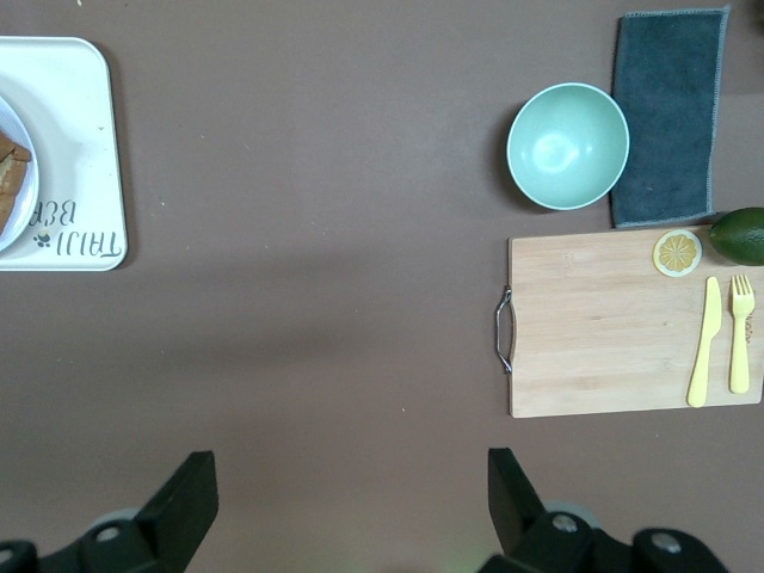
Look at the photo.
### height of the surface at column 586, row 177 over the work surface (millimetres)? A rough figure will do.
about 23 mm

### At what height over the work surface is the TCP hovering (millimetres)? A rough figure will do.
about 417 mm

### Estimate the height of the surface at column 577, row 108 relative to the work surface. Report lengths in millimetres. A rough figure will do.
about 26 mm

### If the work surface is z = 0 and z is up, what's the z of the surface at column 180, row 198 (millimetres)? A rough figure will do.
about 0 mm

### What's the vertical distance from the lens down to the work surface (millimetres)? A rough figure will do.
about 567 mm

